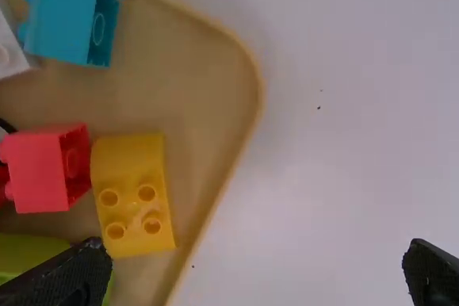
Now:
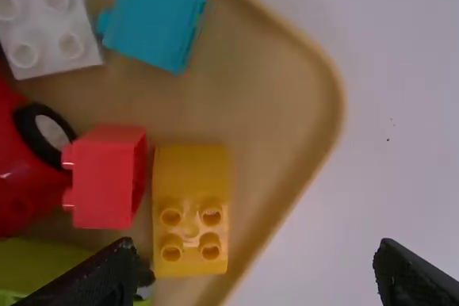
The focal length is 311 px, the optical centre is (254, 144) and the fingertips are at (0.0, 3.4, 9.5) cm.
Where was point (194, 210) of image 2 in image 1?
[132, 191]
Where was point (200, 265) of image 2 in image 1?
[147, 241]
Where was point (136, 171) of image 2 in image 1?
[71, 161]
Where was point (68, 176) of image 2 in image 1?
[6, 169]
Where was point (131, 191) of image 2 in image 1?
[64, 178]
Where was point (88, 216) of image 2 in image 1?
[28, 203]
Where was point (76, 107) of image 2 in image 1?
[19, 111]
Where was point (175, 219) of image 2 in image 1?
[113, 200]
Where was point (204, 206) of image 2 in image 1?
[140, 186]
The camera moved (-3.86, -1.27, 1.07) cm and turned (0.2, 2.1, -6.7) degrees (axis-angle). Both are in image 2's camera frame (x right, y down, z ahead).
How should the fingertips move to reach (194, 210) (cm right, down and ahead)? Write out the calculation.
Match in image 1: (132, 191)
Lens distortion: small
Without the rotation = (132, 191) rotated by (-0.2, -2.1, 6.7) degrees = (114, 177)
Parallax in x = 114 - 194 = -80 px
Pixels from centre = 114 - 254 = -140 px
Depth = (focal length × move right - pixels from centre × move ahead) / parallax = (311 × (-3.86) - (-140) × 1.07) / (-80) = (-1200.46 - (-149.8)) / (-80) = -1050.66 / (-80) = 13.1 cm
Right of the camera = (x - centre x) × depth / focal length = (194 - 254) × 13.1 / 311 = -2.5 cm
Down from the camera = (y - centre y) × depth / focal length = (210 - 144) × 13.1 / 311 = 2.8 cm
Offset = (right, down, depth) - fingertips = (-2.5, 2.8, 13.1) - (0.0, 3.4, 9.5) = (-2.5, -0.6, 3.6) cm
Would the fingertips close on that exact spot? no
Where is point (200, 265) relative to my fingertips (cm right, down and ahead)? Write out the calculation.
Match in image 1: (147, 241)
Lens distortion: small
Without the rotation = (147, 241) rotated by (-0.2, -2.1, 6.7) degrees = (123, 230)
Parallax in x = 123 - 200 = -77 px
Pixels from centre = 123 - 254 = -131 px
Depth = (focal length × move right - pixels from centre × move ahead) / parallax = (311 × (-3.86) - (-131) × 1.07) / (-77) = (-1200.46 - (-140.17)) / (-77) = -1060.29 / (-77) = 13.8 cm
Right of the camera = (x - centre x) × depth / focal length = (200 - 254) × 13.8 / 311 = -2.4 cm
Down from the camera = (y - centre y) × depth / focal length = (265 - 144) × 13.8 / 311 = 5.4 cm
Offset = (right, down, depth) - fingertips = (-2.4, 5.4, 13.8) - (0.0, 3.4, 9.5) = (-2.4, 2.0, 4.3) cm
Would the fingertips close on that exact spot? no
